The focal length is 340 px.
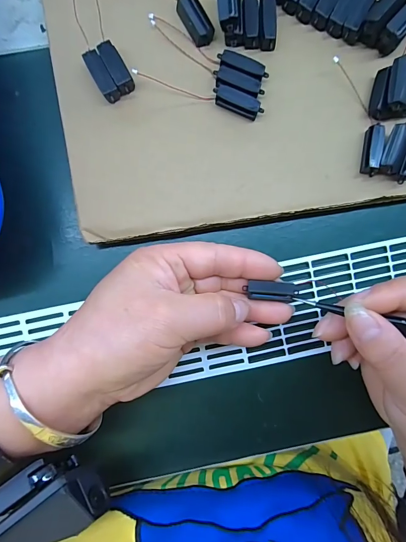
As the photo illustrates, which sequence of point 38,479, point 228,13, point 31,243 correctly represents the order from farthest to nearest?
point 31,243
point 228,13
point 38,479

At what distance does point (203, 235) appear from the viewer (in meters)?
0.230

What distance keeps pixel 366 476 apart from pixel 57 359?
34.0 cm

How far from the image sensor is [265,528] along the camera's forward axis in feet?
0.604

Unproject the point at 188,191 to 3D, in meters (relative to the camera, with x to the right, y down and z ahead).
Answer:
(-0.009, -0.049, 0.212)

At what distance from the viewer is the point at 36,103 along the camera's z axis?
227 mm

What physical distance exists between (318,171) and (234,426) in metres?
0.183

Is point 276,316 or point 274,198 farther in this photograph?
point 274,198

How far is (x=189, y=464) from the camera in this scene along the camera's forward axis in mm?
234

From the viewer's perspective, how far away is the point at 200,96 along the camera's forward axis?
214 mm

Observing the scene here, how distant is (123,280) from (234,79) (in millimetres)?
138

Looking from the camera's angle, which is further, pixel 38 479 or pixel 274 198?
pixel 274 198

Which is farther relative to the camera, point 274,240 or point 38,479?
point 274,240

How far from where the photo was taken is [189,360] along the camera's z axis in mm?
229

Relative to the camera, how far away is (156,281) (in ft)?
0.563

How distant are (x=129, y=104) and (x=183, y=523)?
0.814 feet

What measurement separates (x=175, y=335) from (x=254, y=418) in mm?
115

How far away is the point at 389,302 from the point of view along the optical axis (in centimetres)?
16.7

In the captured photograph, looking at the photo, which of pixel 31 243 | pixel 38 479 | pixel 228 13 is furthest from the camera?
pixel 31 243

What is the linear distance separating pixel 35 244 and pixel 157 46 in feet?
0.481

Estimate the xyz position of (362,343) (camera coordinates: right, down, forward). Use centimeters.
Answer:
(8.0, 3.6, 16.6)

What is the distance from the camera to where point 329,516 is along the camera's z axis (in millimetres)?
189

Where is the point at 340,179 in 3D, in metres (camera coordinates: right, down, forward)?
(0.089, -0.059, 0.217)
